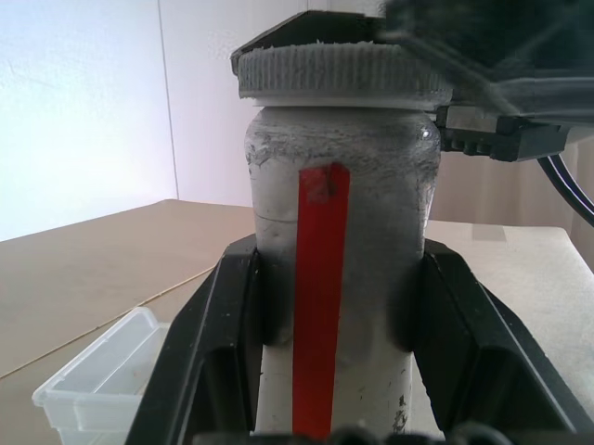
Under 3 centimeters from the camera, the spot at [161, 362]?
No
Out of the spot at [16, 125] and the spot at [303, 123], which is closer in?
Going with the spot at [303, 123].
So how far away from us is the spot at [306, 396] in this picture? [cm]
Depth: 8.1 centimeters.
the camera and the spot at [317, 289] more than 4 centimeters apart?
Yes
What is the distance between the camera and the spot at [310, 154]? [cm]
Roughly 6.7 centimeters from the viewpoint.
